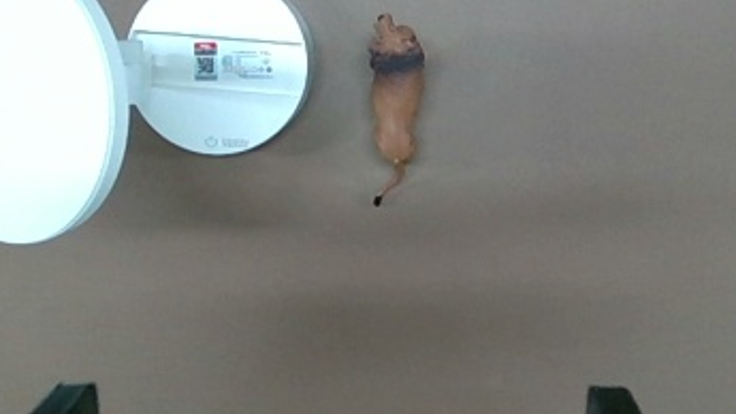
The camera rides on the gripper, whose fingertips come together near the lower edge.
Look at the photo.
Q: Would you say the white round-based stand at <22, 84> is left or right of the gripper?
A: Left, as far as I can tell.
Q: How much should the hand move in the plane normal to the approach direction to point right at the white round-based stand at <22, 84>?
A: It's 13.5 centimetres to the left and 5.2 centimetres up in the gripper's frame.
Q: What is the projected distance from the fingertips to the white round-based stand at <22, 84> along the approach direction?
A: Something like 15.9 centimetres.
